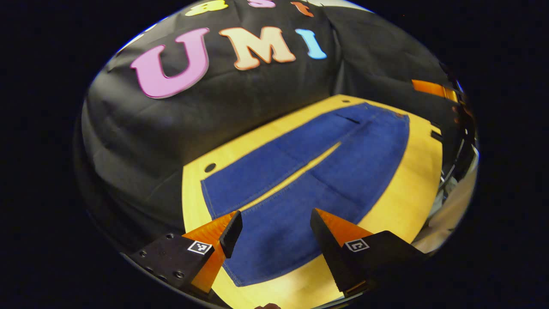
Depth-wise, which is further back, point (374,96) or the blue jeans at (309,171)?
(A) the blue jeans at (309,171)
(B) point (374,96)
B
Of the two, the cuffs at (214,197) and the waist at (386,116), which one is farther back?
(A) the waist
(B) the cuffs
A
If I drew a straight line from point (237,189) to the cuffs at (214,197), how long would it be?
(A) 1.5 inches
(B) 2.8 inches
B
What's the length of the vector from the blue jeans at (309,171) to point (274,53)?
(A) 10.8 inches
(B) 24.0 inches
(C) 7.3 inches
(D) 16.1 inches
B
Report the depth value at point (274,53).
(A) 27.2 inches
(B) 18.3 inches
B
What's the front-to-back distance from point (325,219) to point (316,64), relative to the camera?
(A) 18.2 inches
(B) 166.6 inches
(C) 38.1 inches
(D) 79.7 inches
A
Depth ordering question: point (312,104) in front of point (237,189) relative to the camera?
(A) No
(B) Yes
A
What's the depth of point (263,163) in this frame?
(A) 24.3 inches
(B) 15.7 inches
B
